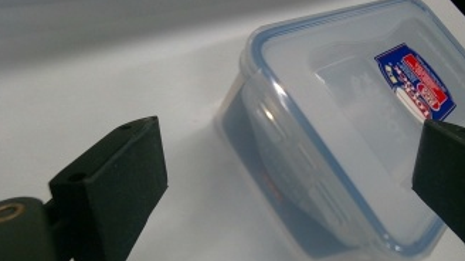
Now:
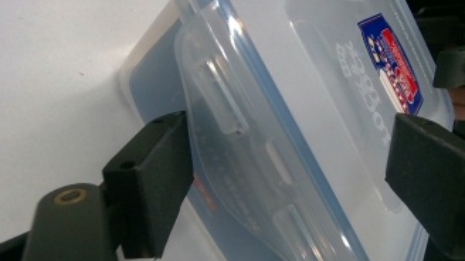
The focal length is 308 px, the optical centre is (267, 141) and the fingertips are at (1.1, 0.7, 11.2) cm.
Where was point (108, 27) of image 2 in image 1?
[208, 90]
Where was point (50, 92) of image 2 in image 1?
[179, 133]
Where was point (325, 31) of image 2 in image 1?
[341, 70]
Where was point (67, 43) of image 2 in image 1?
[185, 102]
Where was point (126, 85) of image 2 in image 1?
[221, 125]
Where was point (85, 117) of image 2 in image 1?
[198, 146]
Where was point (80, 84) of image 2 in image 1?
[194, 127]
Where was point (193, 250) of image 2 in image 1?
[270, 234]
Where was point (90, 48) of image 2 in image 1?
[198, 104]
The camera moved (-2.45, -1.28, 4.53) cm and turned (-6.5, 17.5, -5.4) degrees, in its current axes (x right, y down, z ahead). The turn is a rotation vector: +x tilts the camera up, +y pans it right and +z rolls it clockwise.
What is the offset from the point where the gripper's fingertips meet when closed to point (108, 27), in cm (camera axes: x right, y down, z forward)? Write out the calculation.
In image 1: (208, 90)
Lens distortion: small
Without the rotation = (208, 90) rotated by (6.5, -17.5, 5.4) degrees = (105, 34)
Parallax in y = 34 - 27 = 7 px, too small to triangulate
Depth: about 12.6 cm
Right of the camera = (x - centre x) * depth / focal length = (108 - 267) * 12.6 / 308 = -6.5 cm
Down from the camera = (y - centre y) * depth / focal length = (27 - 141) * 12.6 / 308 = -4.7 cm
From the fingertips = (right, down, depth) - fingertips = (-6.5, -4.7, 12.6) - (1.1, 0.7, 11.2) = (-7.6, -5.4, 1.4) cm
Between the fingers? no
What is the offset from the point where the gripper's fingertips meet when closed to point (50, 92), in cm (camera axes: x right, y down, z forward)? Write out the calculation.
In image 1: (179, 133)
Lens distortion: small
Without the rotation = (179, 133) rotated by (6.5, -17.5, 5.4) degrees = (65, 79)
Parallax in x = 65 - 50 = 15 px
Pixels from centre = 65 - 267 = -202 px
Depth = (focal length * move right - pixels from centre * move ahead) / parallax = (308 * (-2.45) - (-202) * 4.53) / 15 = (-754.6 - (-915.06)) / 15 = 160.46 / 15 = 10.7 cm
Right of the camera = (x - centre x) * depth / focal length = (50 - 267) * 10.7 / 308 = -7.5 cm
Down from the camera = (y - centre y) * depth / focal length = (92 - 141) * 10.7 / 308 = -1.7 cm
From the fingertips = (right, down, depth) - fingertips = (-7.5, -1.7, 10.7) - (1.1, 0.7, 11.2) = (-8.6, -2.4, -0.5) cm
Between the fingers? no
